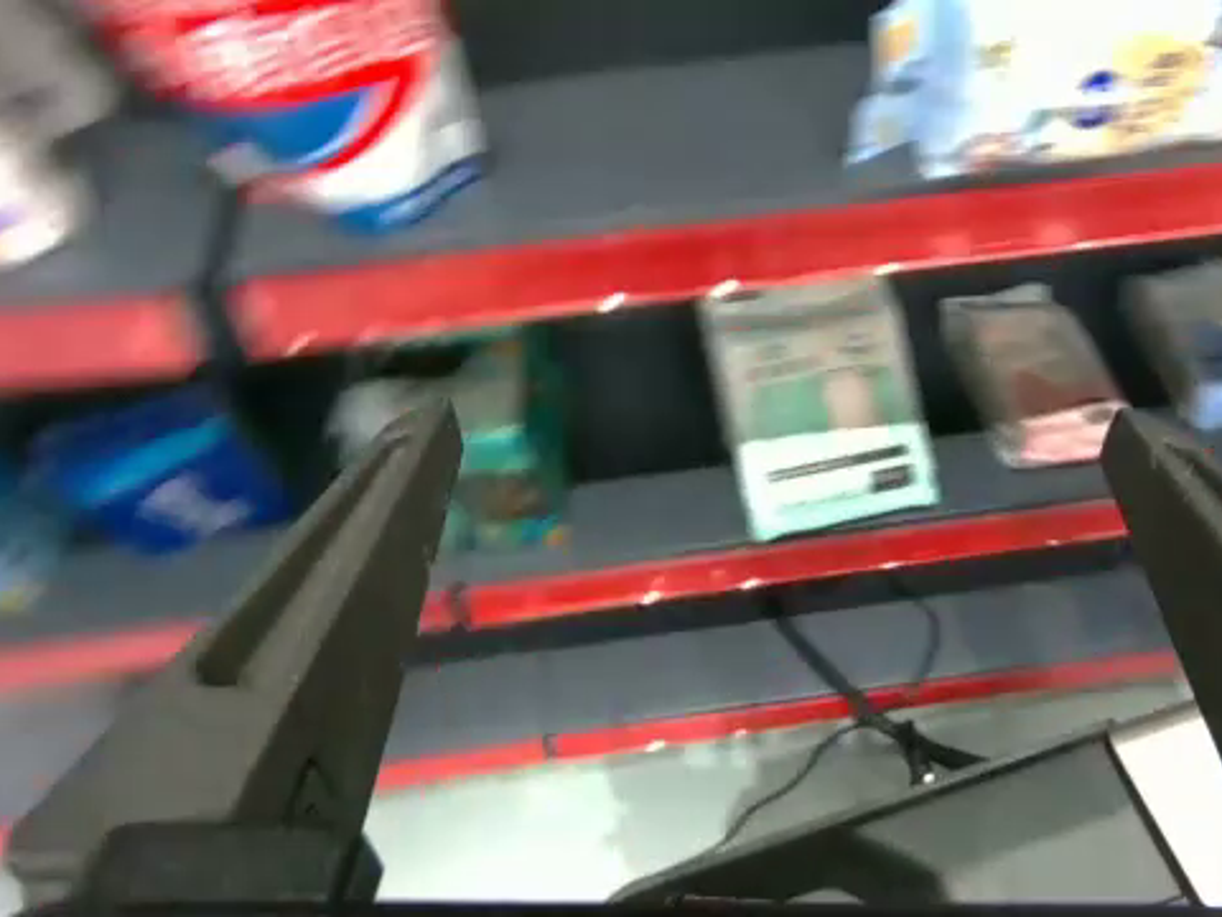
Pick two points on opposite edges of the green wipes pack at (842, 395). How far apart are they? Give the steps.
Physical span ~ 18.1 cm
Endpoints: (723, 422), (912, 380)
Span in pixels = sqrt((912 - 723)**2 + (422 - 380)**2) = 194 px
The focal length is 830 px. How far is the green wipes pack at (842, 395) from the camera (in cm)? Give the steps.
Depth = focal length * physical span / span in pixels = 830 * 18.1 / 194 = 77.4 cm
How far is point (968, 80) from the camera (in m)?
0.39
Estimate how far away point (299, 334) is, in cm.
45.5
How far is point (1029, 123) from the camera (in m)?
0.41
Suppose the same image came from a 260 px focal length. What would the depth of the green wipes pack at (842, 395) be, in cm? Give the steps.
Depth = focal length * physical span / span in pixels = 260 * 18.1 / 194 = 24.3 cm
